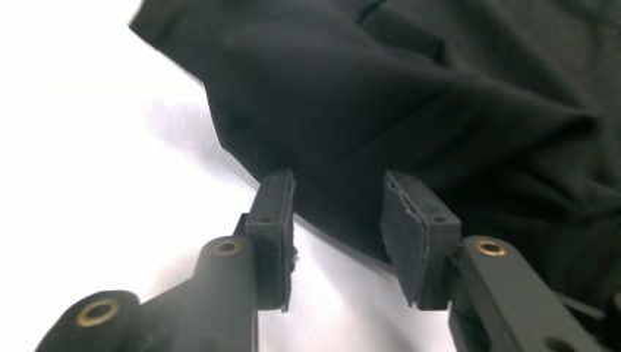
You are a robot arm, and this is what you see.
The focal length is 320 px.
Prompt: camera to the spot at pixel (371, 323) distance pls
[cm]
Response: That's 10.6 cm.

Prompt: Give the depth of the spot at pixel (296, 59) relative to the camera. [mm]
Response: 112 mm from the camera.

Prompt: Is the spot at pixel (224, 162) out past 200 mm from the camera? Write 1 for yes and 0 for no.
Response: 0

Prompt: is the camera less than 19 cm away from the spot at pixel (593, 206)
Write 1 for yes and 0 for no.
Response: 1

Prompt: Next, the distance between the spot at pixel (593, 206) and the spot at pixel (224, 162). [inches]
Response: Around 5.1 in, point to point.

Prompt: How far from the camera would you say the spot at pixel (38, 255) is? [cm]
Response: That's 12.0 cm.

